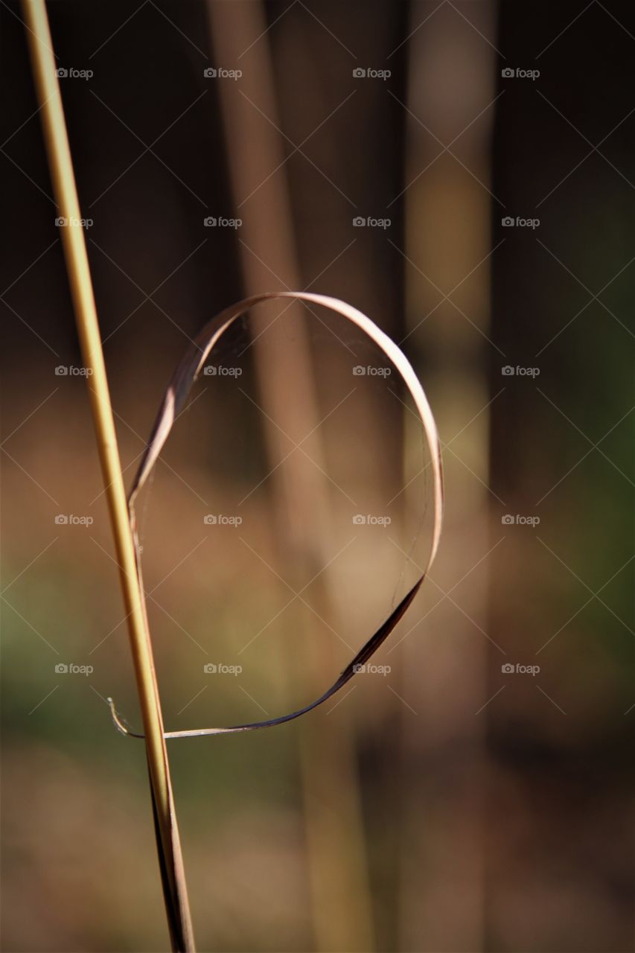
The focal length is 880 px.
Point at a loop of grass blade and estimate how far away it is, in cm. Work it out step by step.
Pixel: (170, 418)
Endpoints: (284, 292), (292, 718)
Size in the image = √((292 - 284)² + (718 - 292)²) = 426 px
Physical size ≈ 6.5 cm
Depth = focal length · physical size / size in the image = 880 · 6.5 / 426 = 13.4 cm
